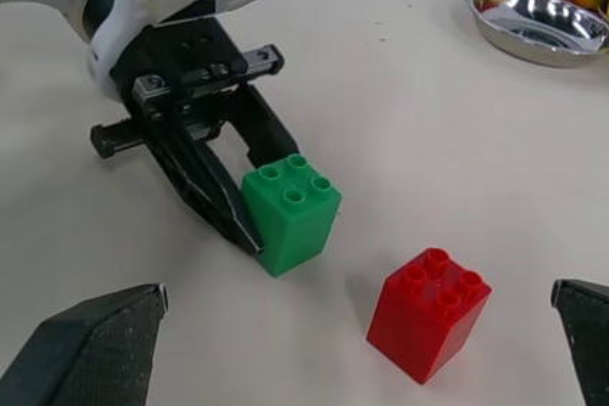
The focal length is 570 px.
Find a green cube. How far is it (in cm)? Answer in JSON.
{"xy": [292, 203], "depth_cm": 24.2}
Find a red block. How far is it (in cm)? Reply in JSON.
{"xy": [433, 300], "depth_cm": 21.8}
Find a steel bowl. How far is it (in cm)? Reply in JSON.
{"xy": [547, 30], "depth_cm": 56.5}
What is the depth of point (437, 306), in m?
0.214
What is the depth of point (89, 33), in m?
0.274
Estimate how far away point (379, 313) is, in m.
0.234
